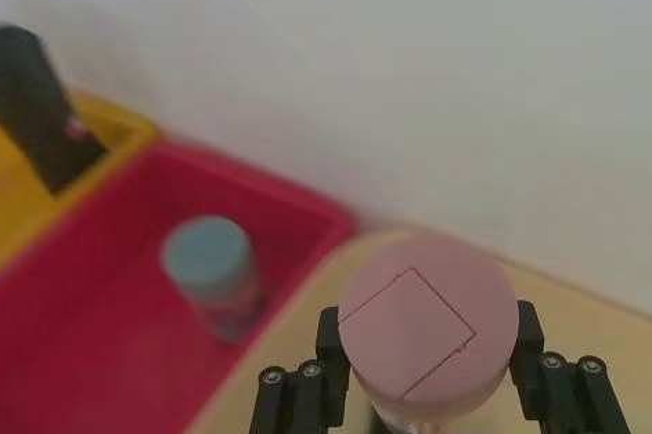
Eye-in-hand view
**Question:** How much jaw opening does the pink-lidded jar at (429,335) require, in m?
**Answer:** 0.051 meters

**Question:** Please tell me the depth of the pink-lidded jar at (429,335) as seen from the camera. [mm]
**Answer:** 154 millimeters

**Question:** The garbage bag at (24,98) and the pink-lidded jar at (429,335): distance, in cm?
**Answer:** 33.1 centimeters

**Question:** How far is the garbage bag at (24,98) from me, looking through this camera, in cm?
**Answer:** 34.1 centimeters

